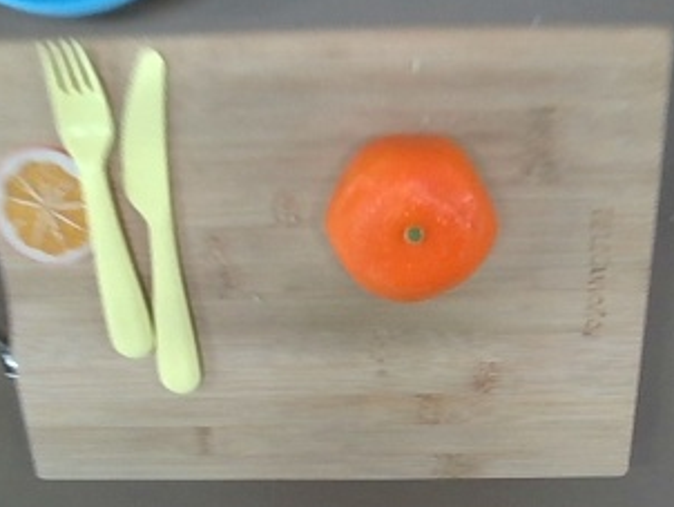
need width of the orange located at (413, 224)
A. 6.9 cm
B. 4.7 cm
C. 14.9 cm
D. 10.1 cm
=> A
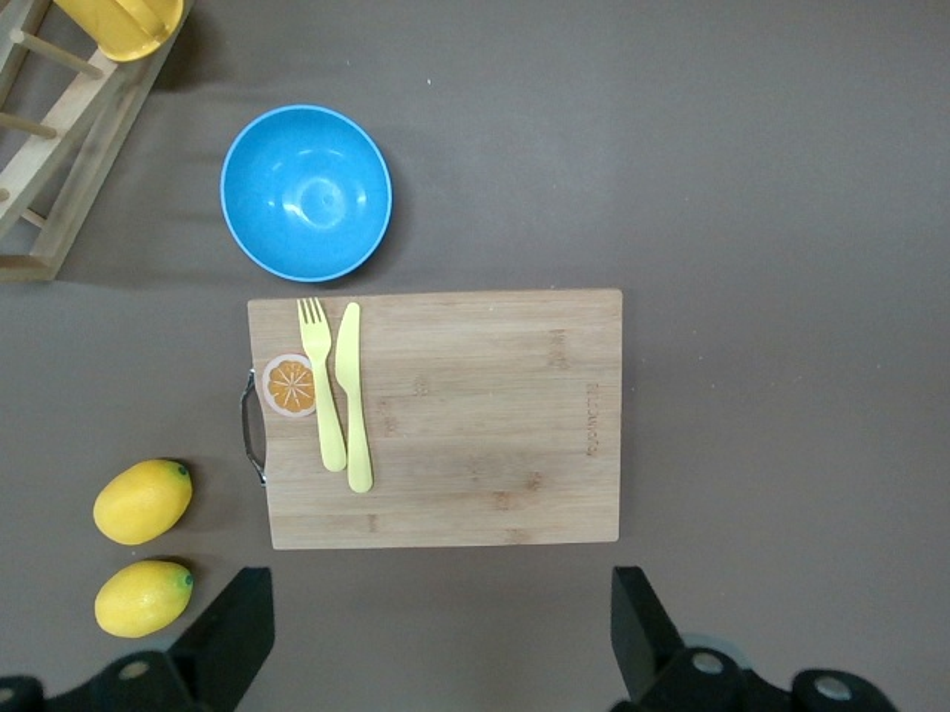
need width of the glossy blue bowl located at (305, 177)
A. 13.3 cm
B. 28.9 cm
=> A
